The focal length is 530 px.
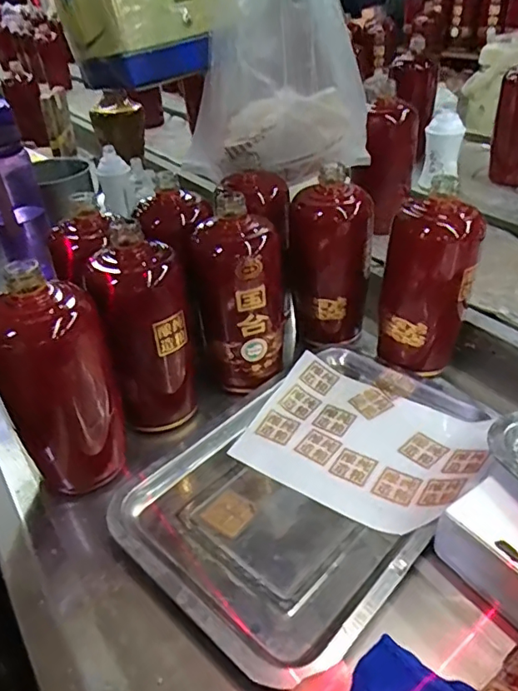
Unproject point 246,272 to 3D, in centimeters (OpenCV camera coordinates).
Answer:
(-1.1, -6.2, 44.7)

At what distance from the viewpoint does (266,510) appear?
416 millimetres

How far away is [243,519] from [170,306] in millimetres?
184

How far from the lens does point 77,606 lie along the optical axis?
0.357m

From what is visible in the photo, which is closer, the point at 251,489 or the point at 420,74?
the point at 251,489

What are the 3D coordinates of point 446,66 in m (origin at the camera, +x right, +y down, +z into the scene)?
(0.597, -0.887, 1.678)

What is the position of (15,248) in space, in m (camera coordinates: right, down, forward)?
(-0.357, -0.142, 0.773)

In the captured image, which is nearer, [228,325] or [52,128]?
[228,325]

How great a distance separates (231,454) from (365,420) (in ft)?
0.421

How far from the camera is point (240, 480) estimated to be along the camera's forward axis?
0.442m

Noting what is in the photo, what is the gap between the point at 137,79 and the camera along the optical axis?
493 mm

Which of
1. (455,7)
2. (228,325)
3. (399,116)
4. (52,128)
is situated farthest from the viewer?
(455,7)

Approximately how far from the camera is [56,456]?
45.3 centimetres

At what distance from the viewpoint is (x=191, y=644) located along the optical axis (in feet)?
1.096

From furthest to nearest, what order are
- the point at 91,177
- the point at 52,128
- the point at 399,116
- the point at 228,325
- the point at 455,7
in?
the point at 455,7 > the point at 52,128 > the point at 91,177 > the point at 399,116 > the point at 228,325

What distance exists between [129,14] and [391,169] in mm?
369

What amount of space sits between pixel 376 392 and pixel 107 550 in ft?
0.936

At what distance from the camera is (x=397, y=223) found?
1.614 feet

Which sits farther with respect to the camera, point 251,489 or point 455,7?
point 455,7

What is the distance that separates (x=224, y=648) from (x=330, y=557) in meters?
0.095

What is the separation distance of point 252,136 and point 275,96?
43 mm

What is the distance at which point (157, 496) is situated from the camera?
426mm

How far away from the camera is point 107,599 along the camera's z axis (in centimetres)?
36.2
